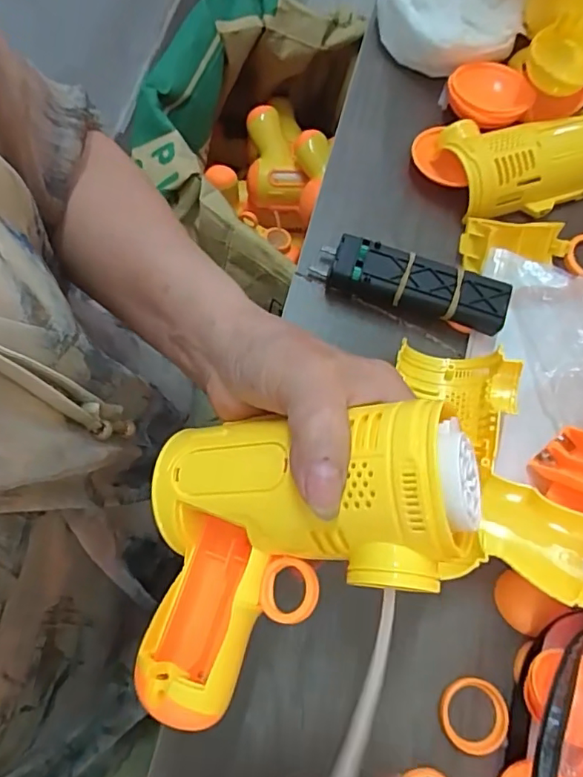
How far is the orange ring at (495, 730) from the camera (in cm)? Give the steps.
Edge pixels: (473, 676), (473, 756)
Real size ~ 4.2 cm
Size in the image = 756 - 676 = 80 px
Focal length ~ 540 px
Distance from the camera = focal length * real size / size in the image = 540 * 4.2 / 80 = 28.4 cm
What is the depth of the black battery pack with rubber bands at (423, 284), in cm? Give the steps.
Edge pixels: (324, 256), (506, 314)
Real size ~ 12.1 cm
Size in the image = sqrt((506 - 324)**2 + (314 - 256)**2) = 191 px
Distance from the camera = focal length * real size / size in the image = 540 * 12.1 / 191 = 34.2 cm
